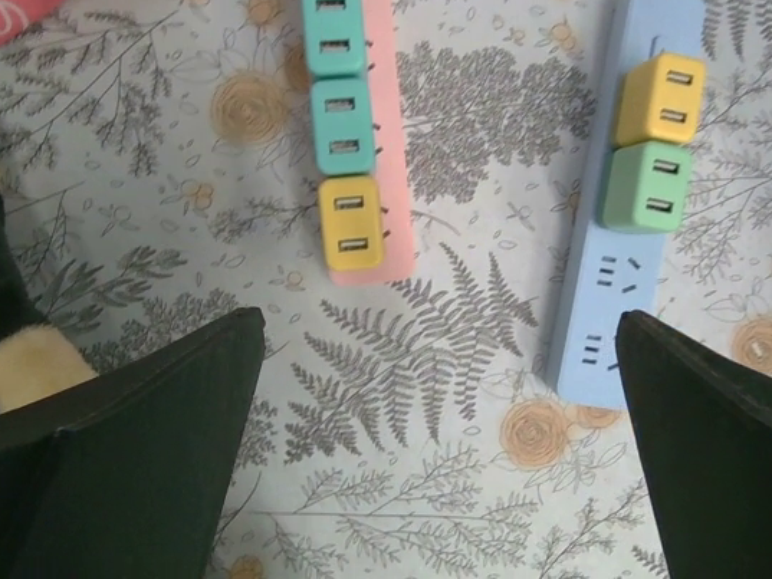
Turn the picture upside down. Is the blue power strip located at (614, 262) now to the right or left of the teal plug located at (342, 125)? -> Left.
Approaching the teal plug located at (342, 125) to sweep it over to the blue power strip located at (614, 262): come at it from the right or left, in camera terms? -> Left.
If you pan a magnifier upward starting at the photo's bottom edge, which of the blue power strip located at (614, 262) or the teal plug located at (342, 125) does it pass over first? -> The blue power strip.
